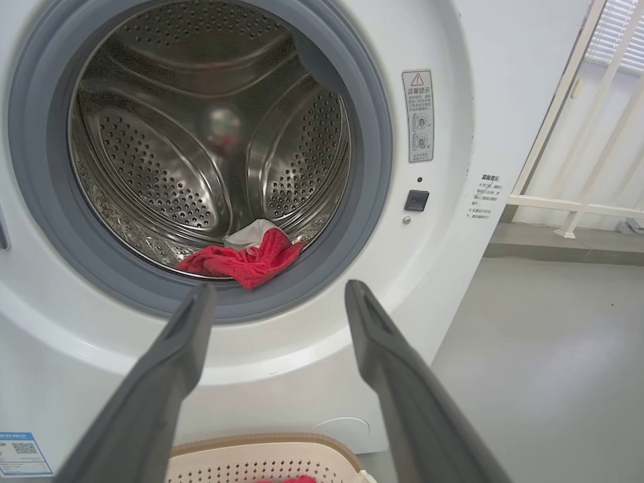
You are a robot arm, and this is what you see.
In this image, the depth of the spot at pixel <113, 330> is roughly 340 mm.
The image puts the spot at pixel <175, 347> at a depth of 76 mm.
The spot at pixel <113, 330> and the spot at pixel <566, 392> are 1002 mm apart.
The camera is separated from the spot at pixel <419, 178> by 348 mm.
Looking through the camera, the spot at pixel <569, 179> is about 1642 mm away.
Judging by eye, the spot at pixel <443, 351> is 872 mm from the camera.
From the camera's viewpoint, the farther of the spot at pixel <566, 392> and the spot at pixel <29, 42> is the spot at pixel <566, 392>.
